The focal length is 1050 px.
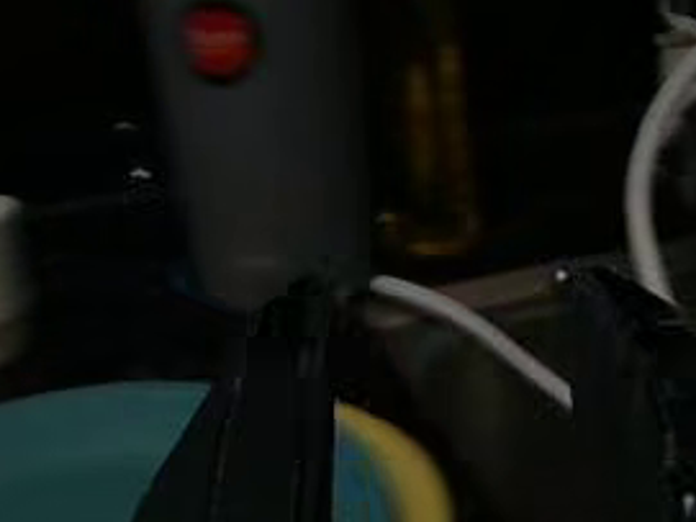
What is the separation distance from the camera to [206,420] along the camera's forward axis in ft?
0.284

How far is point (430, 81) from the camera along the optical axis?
0.589 metres

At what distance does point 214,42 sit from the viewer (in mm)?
510

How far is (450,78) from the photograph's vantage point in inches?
23.29

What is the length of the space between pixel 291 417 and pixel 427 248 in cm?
54.1

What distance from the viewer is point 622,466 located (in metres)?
0.088

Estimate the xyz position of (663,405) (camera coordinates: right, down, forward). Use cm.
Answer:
(2.4, 1.1, 8.2)

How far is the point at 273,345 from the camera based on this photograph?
94 millimetres

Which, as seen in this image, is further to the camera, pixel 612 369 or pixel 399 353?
pixel 399 353

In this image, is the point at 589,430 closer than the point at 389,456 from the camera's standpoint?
Yes

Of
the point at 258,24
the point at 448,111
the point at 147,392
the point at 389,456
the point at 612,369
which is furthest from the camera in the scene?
the point at 448,111

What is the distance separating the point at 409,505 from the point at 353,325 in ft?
0.746

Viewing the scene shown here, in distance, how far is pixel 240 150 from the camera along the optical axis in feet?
1.741

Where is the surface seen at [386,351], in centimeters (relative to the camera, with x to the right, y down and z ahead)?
(1.8, 4.3, 52.8)

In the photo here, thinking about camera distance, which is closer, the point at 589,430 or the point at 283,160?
the point at 589,430

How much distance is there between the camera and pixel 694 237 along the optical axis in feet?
2.094

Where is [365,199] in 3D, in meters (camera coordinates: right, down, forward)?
(0.008, -0.036, 0.573)

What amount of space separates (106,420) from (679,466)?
0.365m

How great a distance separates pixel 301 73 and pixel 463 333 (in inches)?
6.60

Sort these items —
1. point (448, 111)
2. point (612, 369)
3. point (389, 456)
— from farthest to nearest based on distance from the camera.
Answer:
point (448, 111)
point (389, 456)
point (612, 369)

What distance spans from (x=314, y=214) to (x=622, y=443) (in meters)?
0.463

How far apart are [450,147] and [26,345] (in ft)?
0.841

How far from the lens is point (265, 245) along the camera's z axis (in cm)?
54.8
